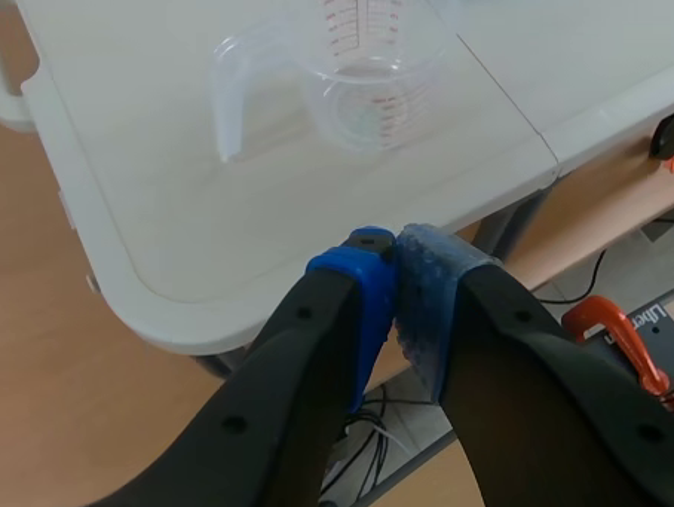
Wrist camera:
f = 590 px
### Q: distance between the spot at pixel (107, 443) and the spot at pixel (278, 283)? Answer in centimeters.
29.1 cm

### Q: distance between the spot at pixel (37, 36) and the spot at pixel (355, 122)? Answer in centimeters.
22.3 cm

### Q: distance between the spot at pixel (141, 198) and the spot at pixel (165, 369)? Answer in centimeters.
24.0 cm

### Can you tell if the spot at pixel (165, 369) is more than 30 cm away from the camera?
yes

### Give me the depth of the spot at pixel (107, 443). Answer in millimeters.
513 mm

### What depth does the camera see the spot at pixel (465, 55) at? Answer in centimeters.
37.9 cm

